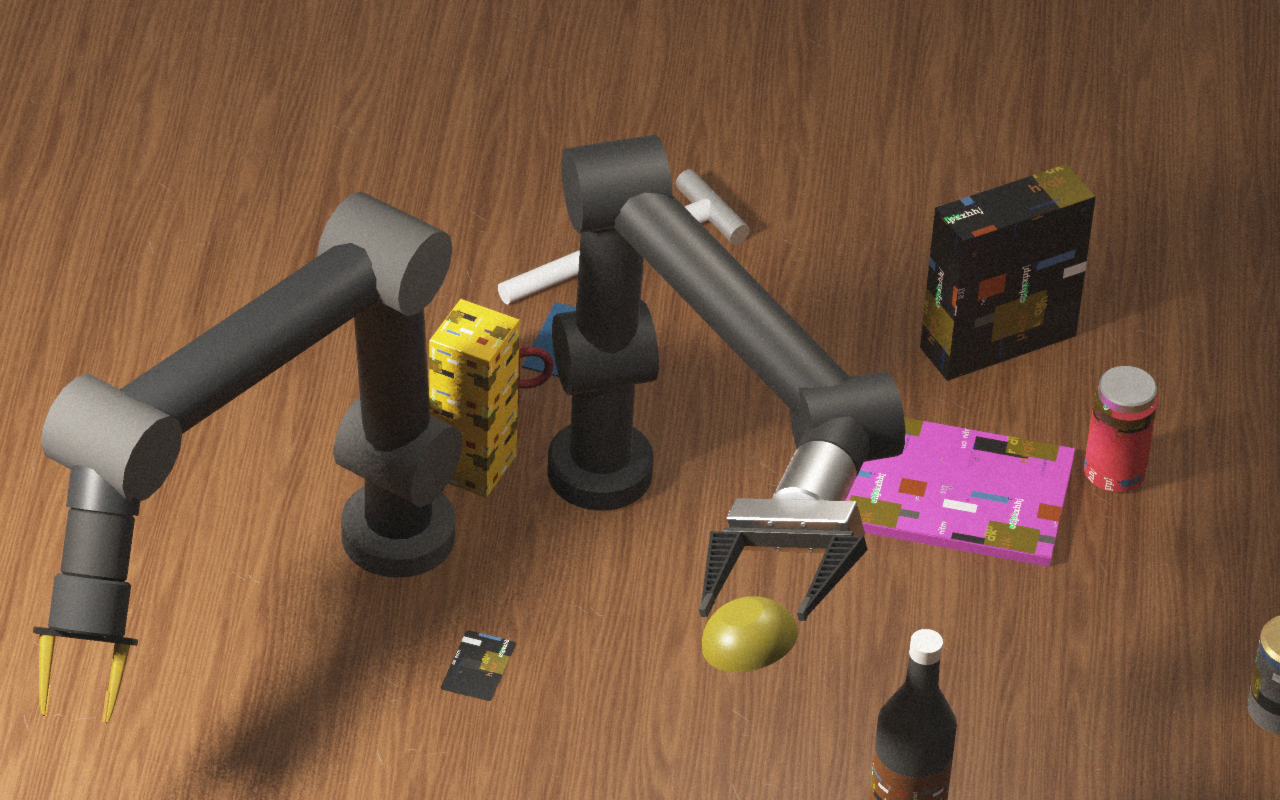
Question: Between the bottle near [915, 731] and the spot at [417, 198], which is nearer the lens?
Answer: bottle near [915, 731]

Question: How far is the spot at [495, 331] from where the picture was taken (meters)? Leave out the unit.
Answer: 4.68

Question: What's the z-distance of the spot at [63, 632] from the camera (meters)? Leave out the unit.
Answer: 4.28

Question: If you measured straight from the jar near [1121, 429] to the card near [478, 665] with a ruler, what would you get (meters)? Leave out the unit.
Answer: 0.73

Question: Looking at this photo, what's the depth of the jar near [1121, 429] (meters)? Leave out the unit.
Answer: 4.75

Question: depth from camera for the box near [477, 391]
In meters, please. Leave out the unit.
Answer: 4.68

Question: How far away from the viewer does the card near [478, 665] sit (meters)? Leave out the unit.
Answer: 4.61

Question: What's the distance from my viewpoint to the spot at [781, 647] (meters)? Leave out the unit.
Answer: 4.20

